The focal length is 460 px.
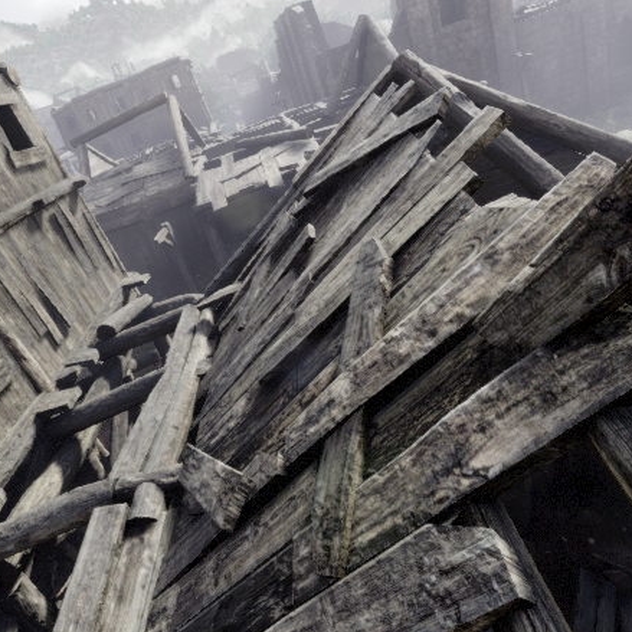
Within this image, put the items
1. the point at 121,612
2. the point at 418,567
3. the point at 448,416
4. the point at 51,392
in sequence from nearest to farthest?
the point at 418,567
the point at 448,416
the point at 121,612
the point at 51,392

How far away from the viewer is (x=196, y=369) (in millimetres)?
6931

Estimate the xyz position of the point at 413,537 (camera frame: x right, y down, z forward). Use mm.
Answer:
(400, 930, 2104)

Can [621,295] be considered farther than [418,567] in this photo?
No

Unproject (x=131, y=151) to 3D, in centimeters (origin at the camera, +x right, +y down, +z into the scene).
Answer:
(-1454, -1293, 3393)

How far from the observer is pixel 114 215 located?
680 inches

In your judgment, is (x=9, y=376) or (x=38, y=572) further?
(x=38, y=572)

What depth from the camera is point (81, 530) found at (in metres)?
10.7

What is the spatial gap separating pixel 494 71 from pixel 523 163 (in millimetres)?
25916

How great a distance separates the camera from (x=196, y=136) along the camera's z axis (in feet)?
75.2

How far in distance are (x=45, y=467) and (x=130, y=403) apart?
1.65m

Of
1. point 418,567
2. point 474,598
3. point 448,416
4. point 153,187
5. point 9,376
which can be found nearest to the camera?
point 474,598

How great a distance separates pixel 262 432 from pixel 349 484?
1.56 m

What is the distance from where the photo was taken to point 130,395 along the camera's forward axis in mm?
7209

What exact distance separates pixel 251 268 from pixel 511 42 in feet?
89.5

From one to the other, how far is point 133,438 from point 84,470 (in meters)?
3.01

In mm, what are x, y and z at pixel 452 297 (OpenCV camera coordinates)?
(760, -119, 2711)

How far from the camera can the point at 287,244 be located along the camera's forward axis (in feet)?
21.8

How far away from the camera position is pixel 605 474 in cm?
1008

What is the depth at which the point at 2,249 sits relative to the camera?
7488 mm

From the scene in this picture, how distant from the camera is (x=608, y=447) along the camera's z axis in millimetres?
1739

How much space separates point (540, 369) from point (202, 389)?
513cm

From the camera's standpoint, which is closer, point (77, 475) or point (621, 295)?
point (621, 295)
